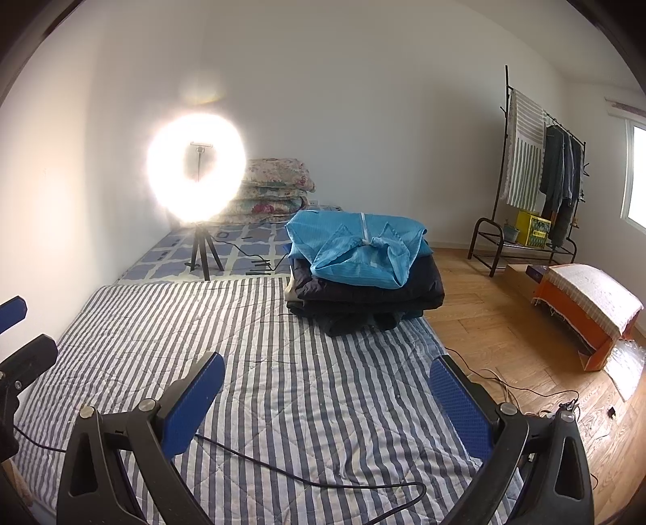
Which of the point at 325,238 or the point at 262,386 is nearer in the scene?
the point at 262,386

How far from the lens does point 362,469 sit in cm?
22.8

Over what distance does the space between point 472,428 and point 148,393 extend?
0.434 meters

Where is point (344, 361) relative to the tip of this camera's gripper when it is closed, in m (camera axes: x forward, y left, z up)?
(0.270, -0.030, -0.102)

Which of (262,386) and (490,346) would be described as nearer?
(262,386)

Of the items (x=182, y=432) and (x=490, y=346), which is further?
(x=490, y=346)

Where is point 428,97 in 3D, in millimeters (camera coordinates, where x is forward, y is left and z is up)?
(1374, -777, 1358)

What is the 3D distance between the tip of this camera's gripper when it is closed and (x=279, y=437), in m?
0.226

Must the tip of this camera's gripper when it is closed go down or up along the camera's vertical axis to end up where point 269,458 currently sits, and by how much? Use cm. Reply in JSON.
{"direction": "down", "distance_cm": 18.3}

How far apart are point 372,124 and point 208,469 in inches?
73.31

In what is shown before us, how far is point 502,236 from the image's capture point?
141.1 cm

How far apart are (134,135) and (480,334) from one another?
177.4cm

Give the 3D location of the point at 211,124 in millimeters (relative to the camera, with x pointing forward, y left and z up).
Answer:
(526, 311, 419)

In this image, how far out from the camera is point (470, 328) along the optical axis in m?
1.020

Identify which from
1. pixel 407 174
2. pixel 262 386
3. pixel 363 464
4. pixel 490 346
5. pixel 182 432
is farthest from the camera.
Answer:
pixel 407 174

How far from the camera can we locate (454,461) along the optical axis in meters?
0.219

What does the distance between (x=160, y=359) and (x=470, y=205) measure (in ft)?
7.461

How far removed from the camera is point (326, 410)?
12.24 inches

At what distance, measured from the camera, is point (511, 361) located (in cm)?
80.1

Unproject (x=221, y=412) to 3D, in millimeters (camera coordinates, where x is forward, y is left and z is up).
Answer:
(295, 149, -191)

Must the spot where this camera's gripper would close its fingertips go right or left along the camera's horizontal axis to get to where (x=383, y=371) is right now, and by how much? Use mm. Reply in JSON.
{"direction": "right", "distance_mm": 94}

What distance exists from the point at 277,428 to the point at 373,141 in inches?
68.20

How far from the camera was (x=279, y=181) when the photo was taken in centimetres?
109.7

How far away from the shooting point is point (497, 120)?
145.5 cm

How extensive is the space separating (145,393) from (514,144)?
2.254m

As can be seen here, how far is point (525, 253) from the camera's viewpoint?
5.780ft

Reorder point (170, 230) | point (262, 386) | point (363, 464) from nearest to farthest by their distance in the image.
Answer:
point (363, 464) → point (262, 386) → point (170, 230)
